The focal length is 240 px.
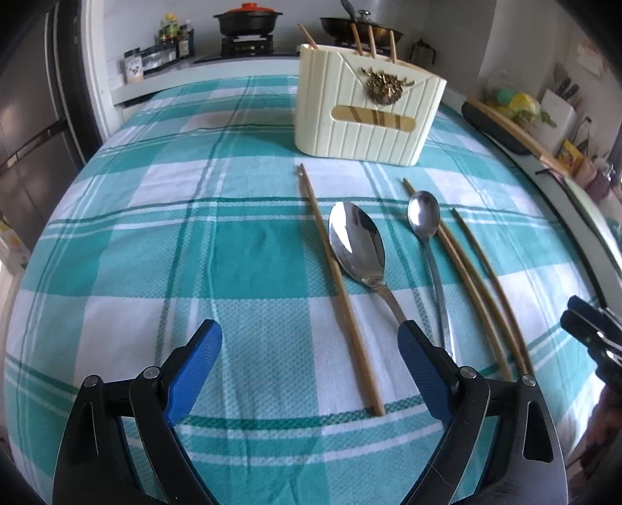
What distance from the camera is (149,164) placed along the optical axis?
235mm

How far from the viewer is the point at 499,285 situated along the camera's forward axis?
17.3 cm

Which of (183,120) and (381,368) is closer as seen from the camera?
(381,368)

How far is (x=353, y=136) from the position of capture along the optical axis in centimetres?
23.9

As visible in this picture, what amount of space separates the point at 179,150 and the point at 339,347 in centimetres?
29.3

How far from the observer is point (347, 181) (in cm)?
23.6

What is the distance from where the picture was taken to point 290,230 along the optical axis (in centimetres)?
18.9

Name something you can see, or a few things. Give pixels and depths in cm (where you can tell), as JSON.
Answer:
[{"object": "single chopstick", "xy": [338, 287], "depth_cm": 16.1}, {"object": "large spoon", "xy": [358, 244], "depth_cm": 16.7}, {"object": "red-lidded pot", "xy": [248, 19]}, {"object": "small spoon", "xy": [423, 217], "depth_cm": 19.9}, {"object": "cream utensil holder", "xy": [369, 104], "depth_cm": 20.6}]

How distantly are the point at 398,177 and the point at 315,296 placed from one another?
184 mm

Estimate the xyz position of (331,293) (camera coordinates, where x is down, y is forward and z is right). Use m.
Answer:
(0.024, 0.160, 0.015)

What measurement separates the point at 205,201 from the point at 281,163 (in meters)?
0.09

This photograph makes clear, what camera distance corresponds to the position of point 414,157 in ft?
0.86

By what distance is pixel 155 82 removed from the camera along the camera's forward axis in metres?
0.43

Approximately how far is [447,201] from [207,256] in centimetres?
25.6

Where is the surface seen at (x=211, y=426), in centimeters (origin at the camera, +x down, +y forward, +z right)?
(9.4, 10.0, -5.4)

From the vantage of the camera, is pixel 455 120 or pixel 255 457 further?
pixel 455 120

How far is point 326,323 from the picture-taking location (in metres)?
0.15

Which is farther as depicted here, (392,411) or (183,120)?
(183,120)
